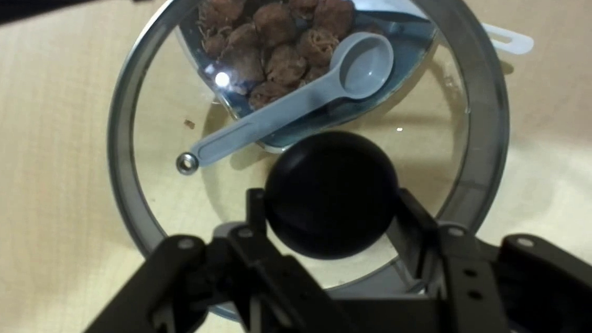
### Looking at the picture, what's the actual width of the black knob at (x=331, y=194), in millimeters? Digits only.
53

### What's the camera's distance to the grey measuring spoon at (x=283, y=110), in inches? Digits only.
10.3

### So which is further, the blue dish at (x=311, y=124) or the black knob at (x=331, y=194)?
blue dish

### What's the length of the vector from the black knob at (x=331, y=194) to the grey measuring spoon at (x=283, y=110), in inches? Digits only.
5.0

